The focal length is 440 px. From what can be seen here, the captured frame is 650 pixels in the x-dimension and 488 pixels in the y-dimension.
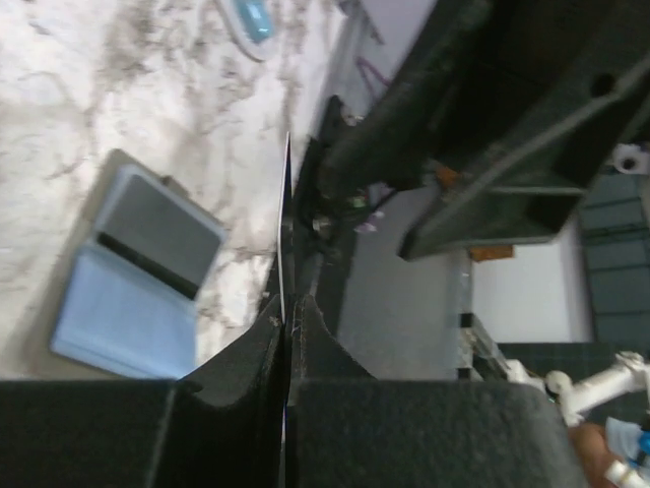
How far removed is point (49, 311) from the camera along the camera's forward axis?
24.7cm

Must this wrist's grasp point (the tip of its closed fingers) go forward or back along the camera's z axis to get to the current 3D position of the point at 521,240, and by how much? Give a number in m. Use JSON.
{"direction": "forward", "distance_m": 0.026}

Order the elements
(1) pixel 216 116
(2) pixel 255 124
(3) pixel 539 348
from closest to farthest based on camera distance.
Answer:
(1) pixel 216 116, (2) pixel 255 124, (3) pixel 539 348

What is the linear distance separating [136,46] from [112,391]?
360 mm

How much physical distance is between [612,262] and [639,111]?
246.3cm

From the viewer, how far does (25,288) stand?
0.238m

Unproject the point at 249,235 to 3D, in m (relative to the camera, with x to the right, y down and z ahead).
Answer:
(-0.069, -0.008, 0.400)

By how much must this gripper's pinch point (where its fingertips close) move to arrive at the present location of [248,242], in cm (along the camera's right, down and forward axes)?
(-5.8, -2.2, 24.8)

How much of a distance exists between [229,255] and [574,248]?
2.418 meters

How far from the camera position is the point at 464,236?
0.162 m

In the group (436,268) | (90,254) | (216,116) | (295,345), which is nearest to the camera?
(295,345)

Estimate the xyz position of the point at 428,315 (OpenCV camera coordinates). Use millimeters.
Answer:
(168, 118, 723)

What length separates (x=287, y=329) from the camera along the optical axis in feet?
0.355

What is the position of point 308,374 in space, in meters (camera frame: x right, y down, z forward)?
(-0.003, 0.024, 0.081)

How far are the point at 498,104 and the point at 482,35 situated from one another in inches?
1.13

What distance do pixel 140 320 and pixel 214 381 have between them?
0.719 ft

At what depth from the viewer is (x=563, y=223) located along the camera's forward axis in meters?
0.179

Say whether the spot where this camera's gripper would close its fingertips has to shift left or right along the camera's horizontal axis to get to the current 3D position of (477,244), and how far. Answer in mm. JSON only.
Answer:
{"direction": "right", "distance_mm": 69}

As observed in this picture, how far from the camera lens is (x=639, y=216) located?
2.243m

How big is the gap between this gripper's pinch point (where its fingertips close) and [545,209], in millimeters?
112

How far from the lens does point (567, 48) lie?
168mm

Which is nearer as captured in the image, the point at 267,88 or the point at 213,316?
the point at 213,316

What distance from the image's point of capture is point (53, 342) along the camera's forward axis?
0.727ft

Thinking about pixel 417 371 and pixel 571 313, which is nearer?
pixel 417 371

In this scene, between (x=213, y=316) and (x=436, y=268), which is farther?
(x=436, y=268)

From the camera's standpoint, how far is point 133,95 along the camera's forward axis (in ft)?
1.046

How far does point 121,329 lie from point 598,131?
0.256 meters
